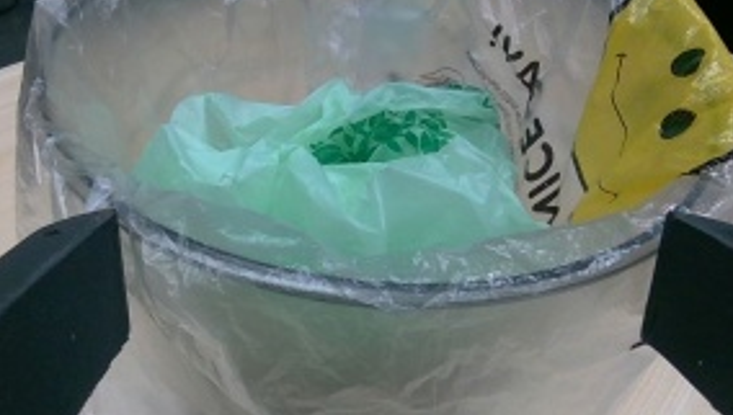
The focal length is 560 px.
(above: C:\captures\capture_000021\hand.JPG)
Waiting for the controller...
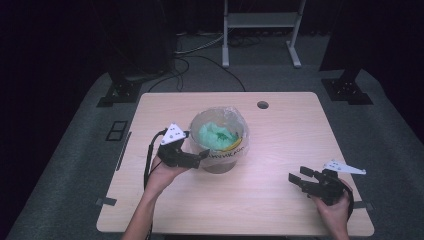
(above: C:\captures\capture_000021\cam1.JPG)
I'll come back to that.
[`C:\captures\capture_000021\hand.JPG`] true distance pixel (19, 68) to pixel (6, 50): 157.1 cm.
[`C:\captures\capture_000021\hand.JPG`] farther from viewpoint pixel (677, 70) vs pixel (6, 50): Pixel (6, 50).
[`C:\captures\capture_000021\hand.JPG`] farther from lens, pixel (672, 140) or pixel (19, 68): Pixel (19, 68).
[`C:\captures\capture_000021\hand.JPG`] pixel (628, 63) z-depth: 14.7 cm.
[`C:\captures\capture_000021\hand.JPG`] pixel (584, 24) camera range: 16.4 cm.
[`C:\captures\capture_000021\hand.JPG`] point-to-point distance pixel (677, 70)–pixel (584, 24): 3.8 cm.
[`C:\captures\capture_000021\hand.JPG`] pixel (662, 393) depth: 25.7 cm.
